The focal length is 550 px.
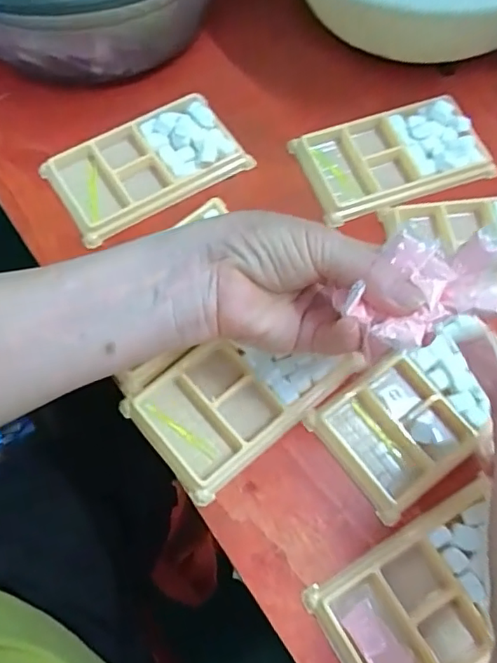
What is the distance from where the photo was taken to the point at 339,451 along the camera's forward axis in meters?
0.335

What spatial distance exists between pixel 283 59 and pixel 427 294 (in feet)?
0.950

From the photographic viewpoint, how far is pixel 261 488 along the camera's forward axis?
326mm

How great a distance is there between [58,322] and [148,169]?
0.595 feet

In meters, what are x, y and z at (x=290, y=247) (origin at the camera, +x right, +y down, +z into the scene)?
(0.021, -0.042, 0.276)

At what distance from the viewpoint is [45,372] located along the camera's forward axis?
27.4 cm

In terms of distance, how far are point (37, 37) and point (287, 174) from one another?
201mm

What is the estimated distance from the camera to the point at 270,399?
1.121ft

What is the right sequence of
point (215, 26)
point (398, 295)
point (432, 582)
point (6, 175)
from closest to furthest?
point (398, 295) < point (432, 582) < point (6, 175) < point (215, 26)

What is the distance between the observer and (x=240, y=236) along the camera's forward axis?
0.921ft

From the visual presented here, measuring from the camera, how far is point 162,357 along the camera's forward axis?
1.128 feet

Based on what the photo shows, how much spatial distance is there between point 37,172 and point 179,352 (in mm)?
184

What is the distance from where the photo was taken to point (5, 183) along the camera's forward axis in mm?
410

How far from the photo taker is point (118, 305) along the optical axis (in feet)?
0.908

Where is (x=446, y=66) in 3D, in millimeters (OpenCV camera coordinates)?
(160, -213, 457)

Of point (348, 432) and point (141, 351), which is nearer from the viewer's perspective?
point (141, 351)

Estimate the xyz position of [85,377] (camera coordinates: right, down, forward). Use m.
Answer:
(-0.085, 0.024, 0.286)

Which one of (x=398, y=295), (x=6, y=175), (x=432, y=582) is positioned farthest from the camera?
(x=6, y=175)

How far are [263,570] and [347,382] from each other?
0.126 meters

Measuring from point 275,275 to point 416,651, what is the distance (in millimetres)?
210

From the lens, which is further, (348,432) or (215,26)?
(215,26)

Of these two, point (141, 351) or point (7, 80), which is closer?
point (141, 351)

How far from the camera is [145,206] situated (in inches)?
15.54
